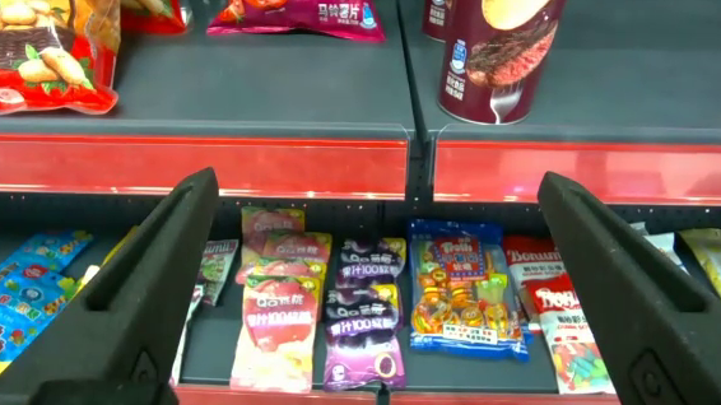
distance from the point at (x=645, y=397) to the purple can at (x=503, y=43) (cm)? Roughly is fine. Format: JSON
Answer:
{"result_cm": 21}
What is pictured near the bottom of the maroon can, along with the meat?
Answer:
A fork
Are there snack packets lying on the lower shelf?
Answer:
Yes, several colourful packets are lying on the lower shelf.
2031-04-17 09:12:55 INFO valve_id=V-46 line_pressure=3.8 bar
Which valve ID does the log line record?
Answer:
V-46
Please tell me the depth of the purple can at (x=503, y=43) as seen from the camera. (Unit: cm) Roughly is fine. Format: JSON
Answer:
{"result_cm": 25}
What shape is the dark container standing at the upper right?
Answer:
It is a cylinder.
